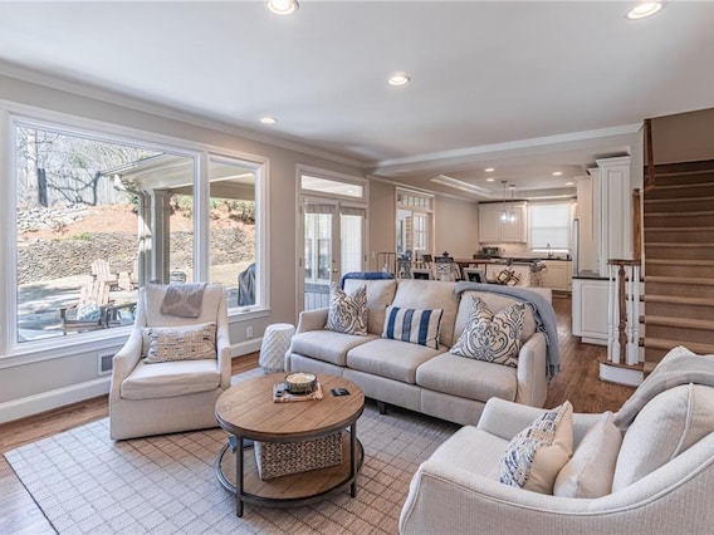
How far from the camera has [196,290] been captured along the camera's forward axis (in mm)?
3387

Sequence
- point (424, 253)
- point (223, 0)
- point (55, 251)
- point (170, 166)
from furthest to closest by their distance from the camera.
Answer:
point (424, 253) → point (170, 166) → point (55, 251) → point (223, 0)

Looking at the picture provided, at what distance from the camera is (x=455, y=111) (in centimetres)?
398

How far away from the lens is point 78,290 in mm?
3461

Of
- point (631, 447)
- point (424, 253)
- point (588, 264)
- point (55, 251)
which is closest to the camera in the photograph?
point (631, 447)

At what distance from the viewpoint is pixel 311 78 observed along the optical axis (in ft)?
10.4

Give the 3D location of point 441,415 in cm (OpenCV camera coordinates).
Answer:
(59, 102, 274)

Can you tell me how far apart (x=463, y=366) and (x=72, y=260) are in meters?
3.45

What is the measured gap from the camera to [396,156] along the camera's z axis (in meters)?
6.11

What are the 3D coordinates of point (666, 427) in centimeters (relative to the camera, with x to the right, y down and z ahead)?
(80, 41, 104)

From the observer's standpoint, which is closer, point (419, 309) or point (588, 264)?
point (419, 309)

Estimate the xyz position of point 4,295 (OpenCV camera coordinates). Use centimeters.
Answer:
(-270, 22, 291)

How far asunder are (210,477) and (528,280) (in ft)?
20.3

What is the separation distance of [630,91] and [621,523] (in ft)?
12.3

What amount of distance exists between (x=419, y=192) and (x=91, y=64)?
6.55m

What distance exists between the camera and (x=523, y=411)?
5.94ft

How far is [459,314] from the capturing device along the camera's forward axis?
131 inches

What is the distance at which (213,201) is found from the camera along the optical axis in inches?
175

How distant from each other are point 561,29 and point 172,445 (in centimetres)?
366

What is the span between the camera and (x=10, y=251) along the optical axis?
2.94 metres

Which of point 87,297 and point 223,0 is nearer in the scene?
point 223,0

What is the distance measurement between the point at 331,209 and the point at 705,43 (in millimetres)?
4331

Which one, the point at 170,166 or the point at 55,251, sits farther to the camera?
the point at 170,166
